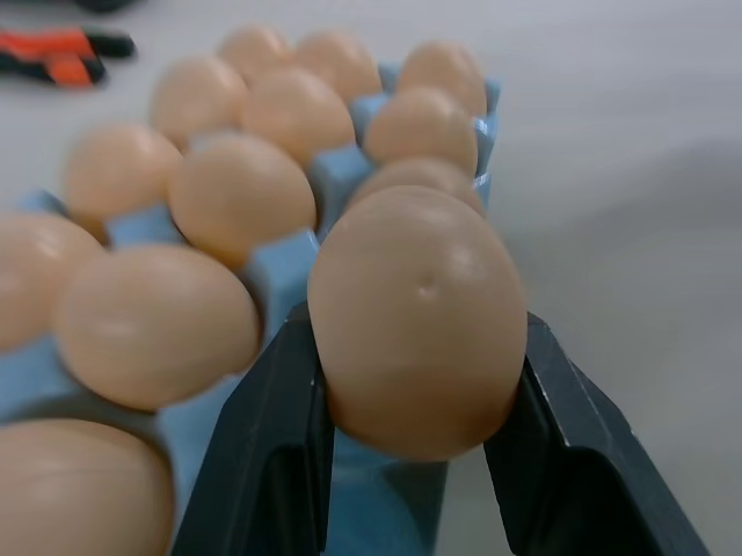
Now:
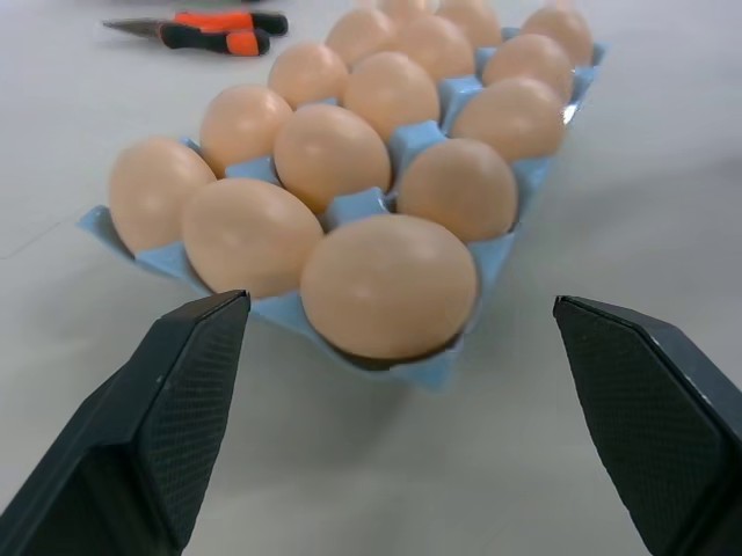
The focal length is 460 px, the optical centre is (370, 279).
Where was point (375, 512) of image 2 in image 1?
out of view
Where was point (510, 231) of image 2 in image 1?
moved
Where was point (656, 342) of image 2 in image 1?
on the gripper
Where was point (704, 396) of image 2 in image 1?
on the gripper
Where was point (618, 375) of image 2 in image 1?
on the gripper
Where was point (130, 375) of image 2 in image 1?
on the gripper
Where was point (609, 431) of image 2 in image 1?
on the gripper
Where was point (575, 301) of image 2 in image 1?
on the gripper
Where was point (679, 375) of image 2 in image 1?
on the gripper
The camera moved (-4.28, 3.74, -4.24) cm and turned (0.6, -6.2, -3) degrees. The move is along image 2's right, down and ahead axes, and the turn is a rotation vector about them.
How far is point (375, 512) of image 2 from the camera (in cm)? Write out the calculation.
Match in image 1: out of view, so can't triangulate
Depth ≈ 12.4 cm
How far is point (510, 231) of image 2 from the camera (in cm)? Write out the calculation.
Match in image 1: it moved, so can't triangulate
Depth ≈ 16.3 cm
